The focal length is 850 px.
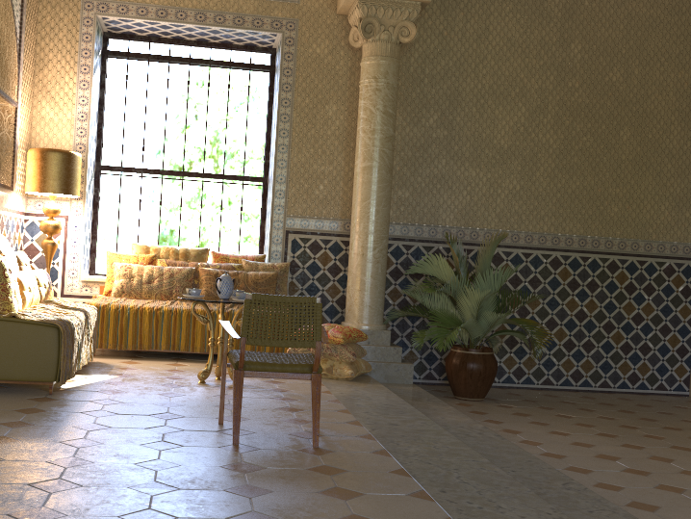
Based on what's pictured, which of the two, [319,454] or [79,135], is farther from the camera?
[79,135]

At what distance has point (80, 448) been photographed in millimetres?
6205

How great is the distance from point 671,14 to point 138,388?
10677 millimetres

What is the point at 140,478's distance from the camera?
5515mm

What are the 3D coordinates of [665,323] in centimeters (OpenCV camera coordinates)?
(529, 106, 1435)

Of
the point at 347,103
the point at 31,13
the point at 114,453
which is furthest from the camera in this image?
the point at 347,103

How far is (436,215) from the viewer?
44.8 ft

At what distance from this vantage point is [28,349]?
8171 mm

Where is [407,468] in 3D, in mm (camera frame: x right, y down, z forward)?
(459, 1552, 6327)

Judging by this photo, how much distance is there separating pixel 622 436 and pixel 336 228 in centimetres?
530

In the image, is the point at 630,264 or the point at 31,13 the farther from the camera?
the point at 630,264

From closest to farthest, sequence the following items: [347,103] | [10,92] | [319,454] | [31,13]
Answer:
1. [319,454]
2. [10,92]
3. [31,13]
4. [347,103]

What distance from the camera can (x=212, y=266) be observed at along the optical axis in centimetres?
1259

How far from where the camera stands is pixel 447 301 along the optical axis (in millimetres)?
12196

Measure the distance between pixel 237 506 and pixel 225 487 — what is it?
16.4 inches

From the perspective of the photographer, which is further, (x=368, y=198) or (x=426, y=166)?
(x=426, y=166)

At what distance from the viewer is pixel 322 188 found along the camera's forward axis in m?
13.3

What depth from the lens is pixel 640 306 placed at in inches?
562

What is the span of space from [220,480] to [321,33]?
362 inches

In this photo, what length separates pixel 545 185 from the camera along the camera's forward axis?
13966 millimetres

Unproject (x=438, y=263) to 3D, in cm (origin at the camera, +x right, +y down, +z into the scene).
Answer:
(134, 6, 1246)

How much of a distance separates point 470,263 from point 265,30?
16.0 ft

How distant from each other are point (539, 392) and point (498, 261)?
2.19m
